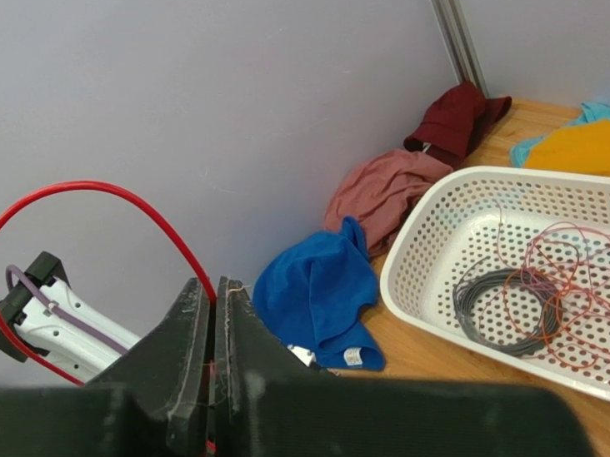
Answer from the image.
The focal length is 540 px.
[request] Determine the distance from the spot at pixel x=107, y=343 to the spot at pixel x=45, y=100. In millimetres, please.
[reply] ~387 millimetres
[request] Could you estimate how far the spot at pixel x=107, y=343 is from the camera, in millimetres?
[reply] ~492 millimetres
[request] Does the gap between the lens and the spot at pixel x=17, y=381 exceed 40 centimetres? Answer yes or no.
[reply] yes
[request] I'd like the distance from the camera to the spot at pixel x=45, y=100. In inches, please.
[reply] ~27.1 inches
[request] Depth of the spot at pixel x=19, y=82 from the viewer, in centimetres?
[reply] ~66.4 centimetres
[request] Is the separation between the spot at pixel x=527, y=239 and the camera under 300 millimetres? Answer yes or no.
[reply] no
